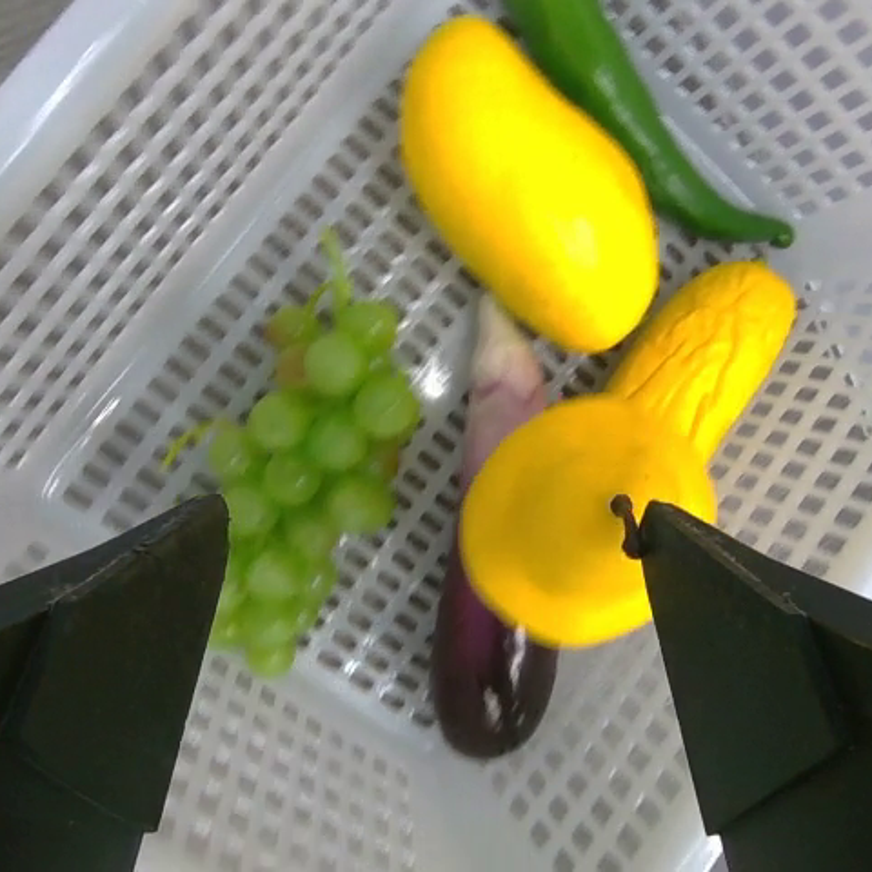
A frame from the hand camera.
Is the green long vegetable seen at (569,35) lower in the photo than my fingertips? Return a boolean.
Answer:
False.
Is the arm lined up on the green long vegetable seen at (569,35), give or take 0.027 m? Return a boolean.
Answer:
False
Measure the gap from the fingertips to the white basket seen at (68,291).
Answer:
0.128 m.
